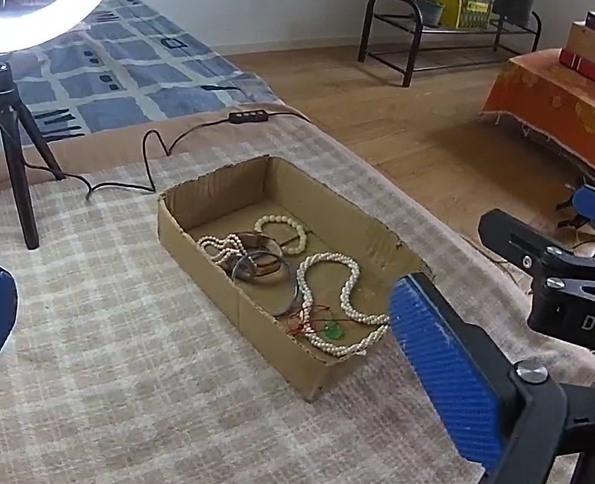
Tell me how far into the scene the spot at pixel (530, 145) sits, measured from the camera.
Estimated at 1679 millimeters.
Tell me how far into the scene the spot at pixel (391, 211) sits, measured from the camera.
Estimated at 592 millimeters.
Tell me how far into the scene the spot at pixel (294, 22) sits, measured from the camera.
Estimated at 1984 millimeters.
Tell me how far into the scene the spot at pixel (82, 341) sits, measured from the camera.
Estimated at 372 millimeters.
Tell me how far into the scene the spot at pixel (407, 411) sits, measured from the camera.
Estimated at 382 millimeters.
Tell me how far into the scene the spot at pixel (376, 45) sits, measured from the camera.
Estimated at 2267 millimeters.
